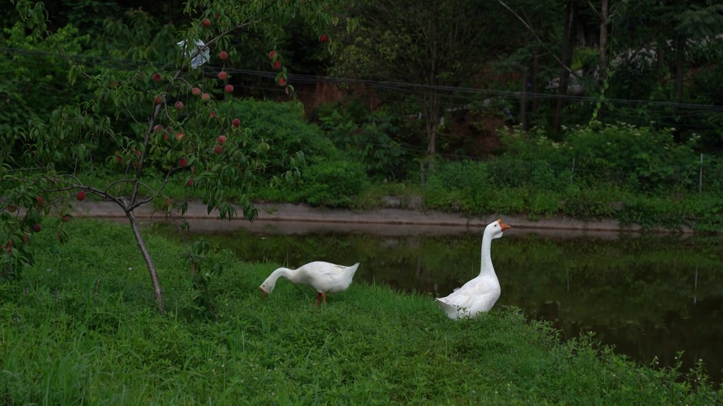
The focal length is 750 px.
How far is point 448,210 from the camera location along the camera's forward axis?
2027cm

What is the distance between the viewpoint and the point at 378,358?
6180 millimetres

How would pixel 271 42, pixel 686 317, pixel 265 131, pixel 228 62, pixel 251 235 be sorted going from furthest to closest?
pixel 228 62 → pixel 265 131 → pixel 251 235 → pixel 686 317 → pixel 271 42

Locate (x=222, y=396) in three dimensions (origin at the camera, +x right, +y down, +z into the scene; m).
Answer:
(-0.89, 1.24, 4.83)

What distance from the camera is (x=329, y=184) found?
65.7 feet

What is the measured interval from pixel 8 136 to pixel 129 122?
1434cm

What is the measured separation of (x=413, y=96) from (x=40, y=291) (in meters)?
18.8

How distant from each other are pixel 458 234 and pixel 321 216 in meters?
3.78

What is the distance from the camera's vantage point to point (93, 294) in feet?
22.0

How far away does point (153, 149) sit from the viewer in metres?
7.17

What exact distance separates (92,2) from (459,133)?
1288cm

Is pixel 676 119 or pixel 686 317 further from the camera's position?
pixel 676 119

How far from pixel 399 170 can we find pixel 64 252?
593 inches

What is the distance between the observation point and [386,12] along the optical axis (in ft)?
73.4

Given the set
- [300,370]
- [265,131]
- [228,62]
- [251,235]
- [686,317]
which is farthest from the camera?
[228,62]

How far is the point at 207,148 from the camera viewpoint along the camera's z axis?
684 centimetres

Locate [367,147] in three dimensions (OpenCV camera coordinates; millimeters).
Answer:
(193, -1652, 22359)

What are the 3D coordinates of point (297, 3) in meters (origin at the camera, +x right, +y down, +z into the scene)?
(-0.57, -1.80, 6.78)

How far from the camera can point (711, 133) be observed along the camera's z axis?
77.5 feet

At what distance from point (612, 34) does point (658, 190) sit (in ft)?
17.6

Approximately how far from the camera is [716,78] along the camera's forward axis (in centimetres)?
2484

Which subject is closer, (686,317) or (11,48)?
(686,317)
